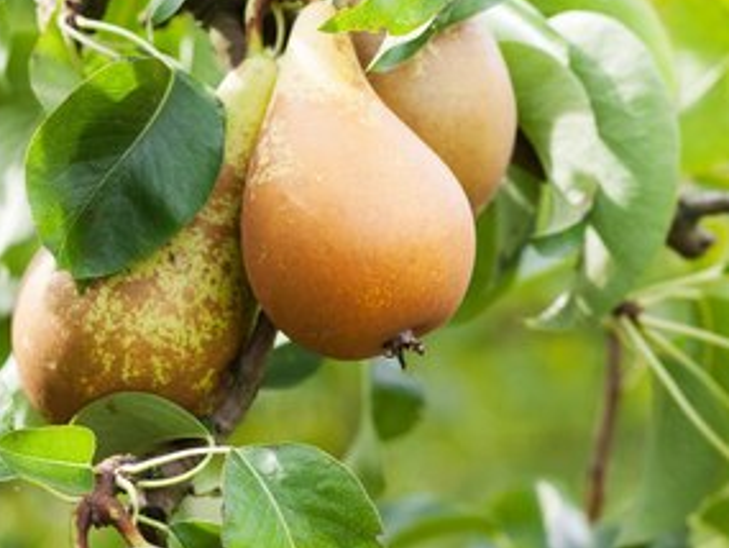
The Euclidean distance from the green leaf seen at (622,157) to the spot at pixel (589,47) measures 37 millimetres.
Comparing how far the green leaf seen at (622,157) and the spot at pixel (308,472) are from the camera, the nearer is the spot at pixel (308,472).
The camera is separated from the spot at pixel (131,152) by 749 millimetres.
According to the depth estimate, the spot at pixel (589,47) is 873 millimetres from the camera.
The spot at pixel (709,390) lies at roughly 957 millimetres from the camera.
